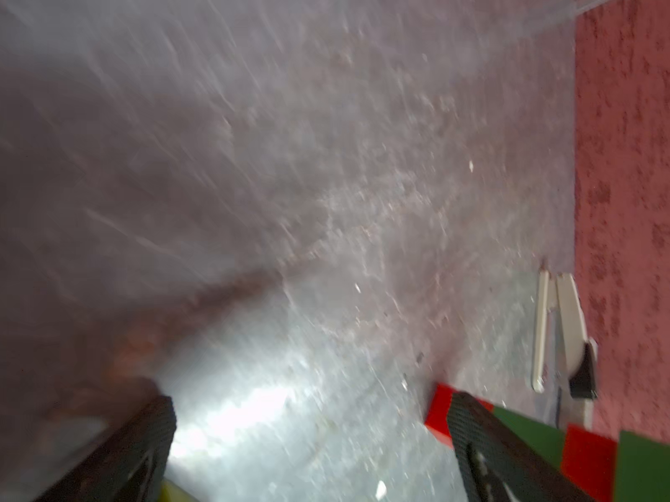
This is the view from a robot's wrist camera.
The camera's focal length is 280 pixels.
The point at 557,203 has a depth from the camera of 481 millimetres.
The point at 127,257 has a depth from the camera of 85 millimetres.
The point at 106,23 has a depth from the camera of 80 millimetres.
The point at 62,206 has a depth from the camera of 74 millimetres.
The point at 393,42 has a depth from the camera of 178 millimetres.
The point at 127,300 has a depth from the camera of 85 millimetres.
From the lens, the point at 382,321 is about 176 millimetres away.
